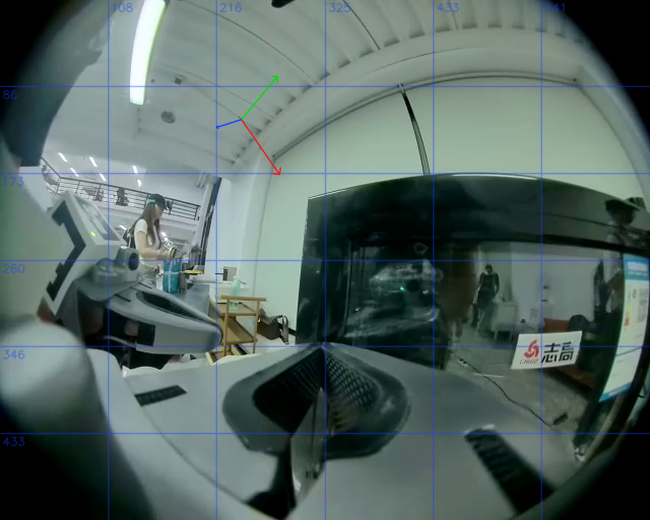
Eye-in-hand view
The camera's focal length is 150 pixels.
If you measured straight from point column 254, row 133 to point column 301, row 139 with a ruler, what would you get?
2.6 ft.
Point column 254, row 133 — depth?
5.3 ft.
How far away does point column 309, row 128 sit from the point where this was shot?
4.4 ft.
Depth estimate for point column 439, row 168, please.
2.2 ft.
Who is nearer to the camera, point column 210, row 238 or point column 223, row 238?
Point column 223, row 238.
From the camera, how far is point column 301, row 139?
4.8 ft.
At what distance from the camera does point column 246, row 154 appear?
6.0 ft.
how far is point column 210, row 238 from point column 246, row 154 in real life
6.2 ft.
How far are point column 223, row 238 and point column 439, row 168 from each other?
8.6 ft.
